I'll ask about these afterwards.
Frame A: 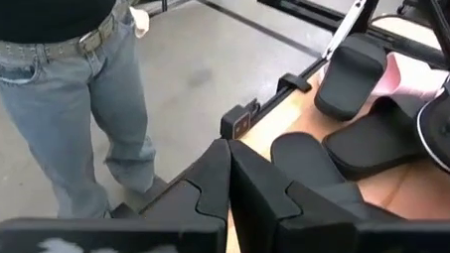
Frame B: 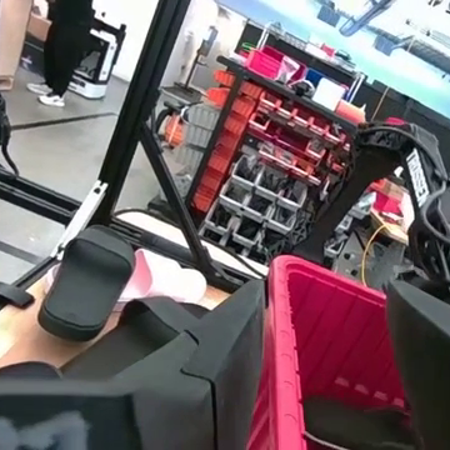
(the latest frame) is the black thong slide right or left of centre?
Left.

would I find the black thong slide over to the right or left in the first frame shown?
Right.

